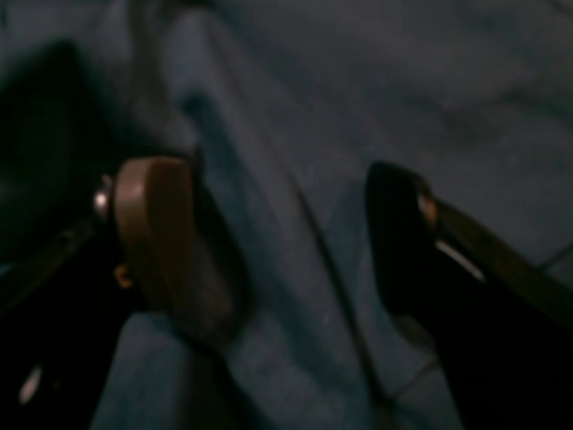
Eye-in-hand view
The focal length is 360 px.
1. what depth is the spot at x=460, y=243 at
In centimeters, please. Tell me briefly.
The spot at x=460, y=243 sits about 7.0 centimetres away.
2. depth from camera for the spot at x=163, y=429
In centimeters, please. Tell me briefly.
9.7 centimetres, roughly.
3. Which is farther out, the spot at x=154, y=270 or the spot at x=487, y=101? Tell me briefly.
I'd go with the spot at x=487, y=101.
